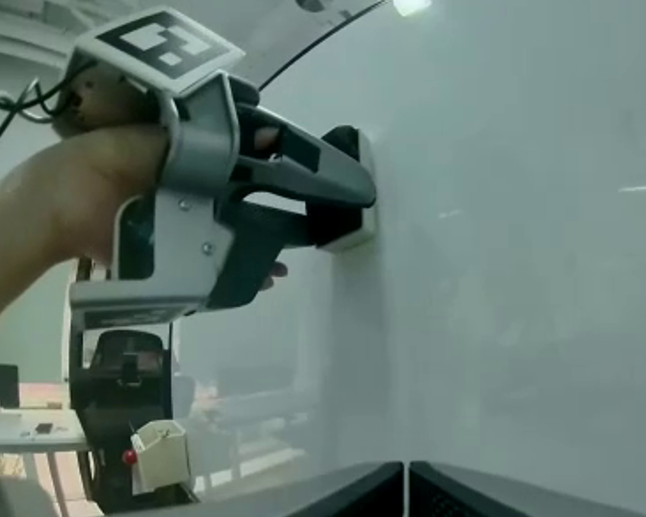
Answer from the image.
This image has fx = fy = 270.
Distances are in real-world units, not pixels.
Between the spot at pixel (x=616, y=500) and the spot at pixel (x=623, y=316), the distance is 0.106 m.
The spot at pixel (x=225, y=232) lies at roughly 0.127 m from the camera.
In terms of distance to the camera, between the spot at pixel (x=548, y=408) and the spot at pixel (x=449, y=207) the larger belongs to the spot at pixel (x=449, y=207).
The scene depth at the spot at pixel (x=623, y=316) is 0.081 m.
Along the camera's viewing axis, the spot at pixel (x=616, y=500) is 0.044 m out.
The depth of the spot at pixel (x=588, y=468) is 0.064 m.
